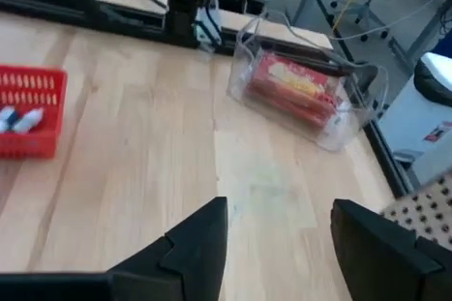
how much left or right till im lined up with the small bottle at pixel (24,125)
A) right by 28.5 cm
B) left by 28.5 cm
B
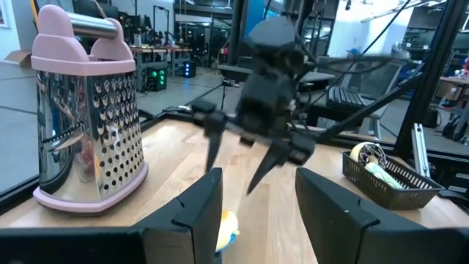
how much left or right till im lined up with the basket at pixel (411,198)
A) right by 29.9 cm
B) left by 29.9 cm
A
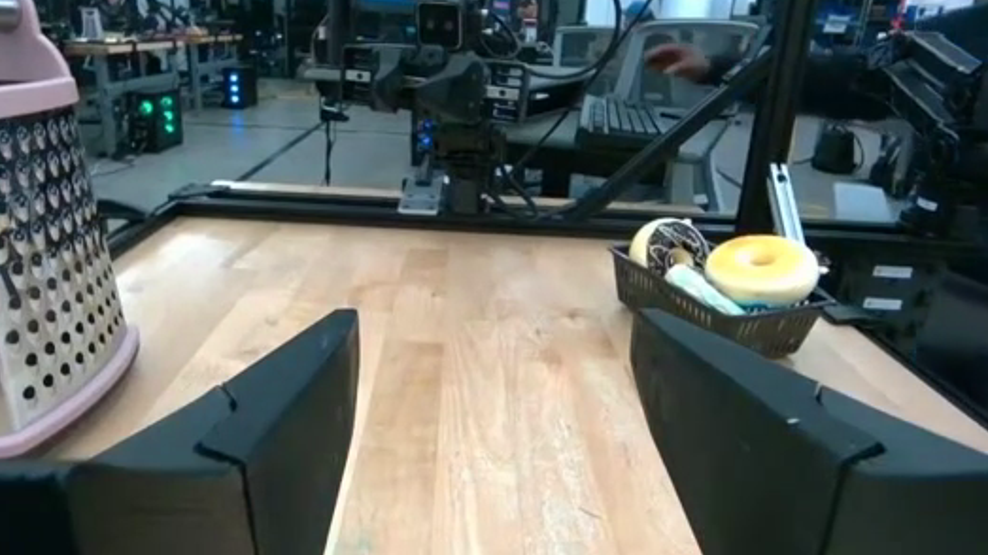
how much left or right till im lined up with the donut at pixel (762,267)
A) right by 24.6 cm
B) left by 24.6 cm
A
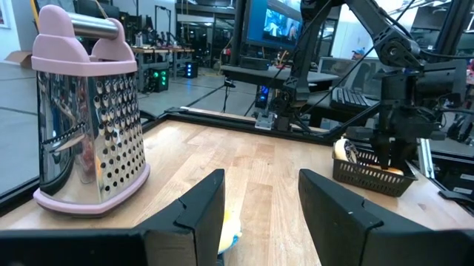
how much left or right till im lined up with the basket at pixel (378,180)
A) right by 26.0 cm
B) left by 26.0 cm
A
